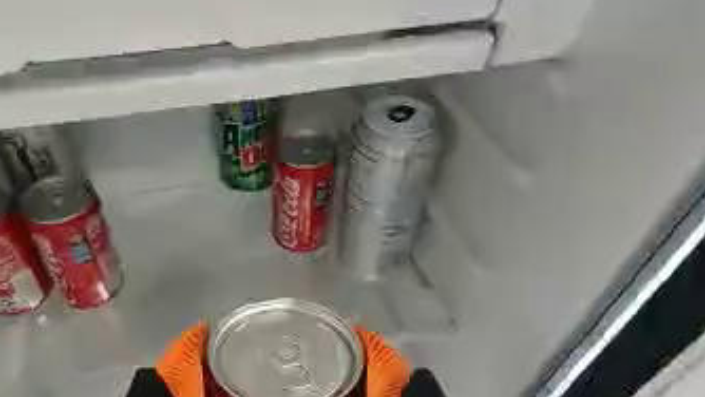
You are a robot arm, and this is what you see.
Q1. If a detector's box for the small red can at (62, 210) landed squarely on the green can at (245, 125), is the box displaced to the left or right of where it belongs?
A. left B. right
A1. B

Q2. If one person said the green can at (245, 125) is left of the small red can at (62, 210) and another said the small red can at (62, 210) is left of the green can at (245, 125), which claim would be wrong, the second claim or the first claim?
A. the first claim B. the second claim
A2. A

